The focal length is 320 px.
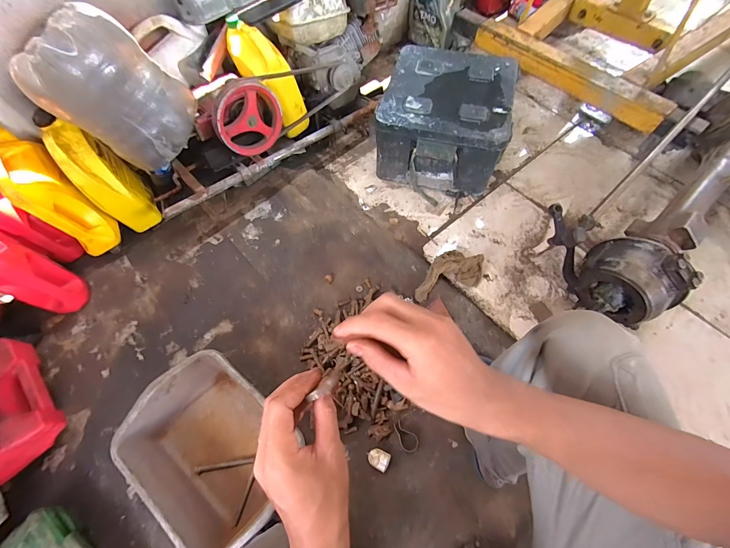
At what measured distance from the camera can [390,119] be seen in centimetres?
89.0

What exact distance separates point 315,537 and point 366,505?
527 mm

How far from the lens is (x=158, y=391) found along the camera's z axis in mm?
686

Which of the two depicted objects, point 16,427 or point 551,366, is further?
point 16,427

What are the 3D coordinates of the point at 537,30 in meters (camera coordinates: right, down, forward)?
(0.606, -0.852, 1.126)

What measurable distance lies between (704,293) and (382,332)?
107.5 centimetres

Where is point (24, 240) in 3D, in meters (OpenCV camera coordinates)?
(-0.866, -0.086, 0.817)

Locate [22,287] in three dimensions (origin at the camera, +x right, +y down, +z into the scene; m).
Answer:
(-0.810, 0.032, 0.758)

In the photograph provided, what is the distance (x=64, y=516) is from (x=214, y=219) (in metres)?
0.765

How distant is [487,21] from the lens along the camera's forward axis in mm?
1173

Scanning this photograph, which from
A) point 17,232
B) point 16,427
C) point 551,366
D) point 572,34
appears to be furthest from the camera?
point 572,34

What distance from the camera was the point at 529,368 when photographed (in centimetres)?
38.9

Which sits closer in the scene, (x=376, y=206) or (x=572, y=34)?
(x=376, y=206)

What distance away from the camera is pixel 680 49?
1055 mm

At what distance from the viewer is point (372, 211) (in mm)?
1029

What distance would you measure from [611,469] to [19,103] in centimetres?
127.8

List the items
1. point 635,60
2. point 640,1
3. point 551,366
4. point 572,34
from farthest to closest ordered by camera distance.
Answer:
1. point 572,34
2. point 635,60
3. point 640,1
4. point 551,366

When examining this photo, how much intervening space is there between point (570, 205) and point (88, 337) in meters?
1.443

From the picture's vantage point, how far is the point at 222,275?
932 mm

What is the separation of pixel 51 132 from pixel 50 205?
174 mm

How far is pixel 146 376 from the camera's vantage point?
2.660 ft

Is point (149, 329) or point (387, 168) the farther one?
point (387, 168)

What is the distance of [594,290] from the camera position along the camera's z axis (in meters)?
0.753
